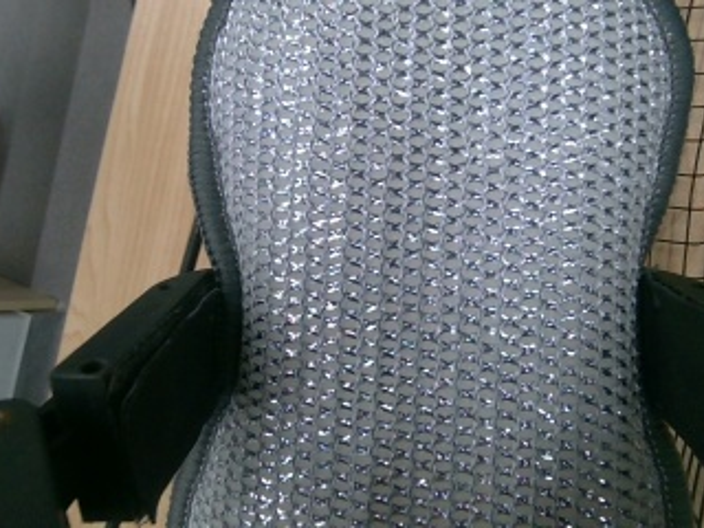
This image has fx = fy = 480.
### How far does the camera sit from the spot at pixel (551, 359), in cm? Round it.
roughly 8 centimetres

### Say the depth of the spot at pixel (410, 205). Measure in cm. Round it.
roughly 8 centimetres

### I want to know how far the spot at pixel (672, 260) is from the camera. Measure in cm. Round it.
roughly 19 centimetres

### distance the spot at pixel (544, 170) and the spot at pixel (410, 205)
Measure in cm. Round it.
roughly 2 centimetres

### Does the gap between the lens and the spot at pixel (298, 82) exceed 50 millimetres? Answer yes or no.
yes

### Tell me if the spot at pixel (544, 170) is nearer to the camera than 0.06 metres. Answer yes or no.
no

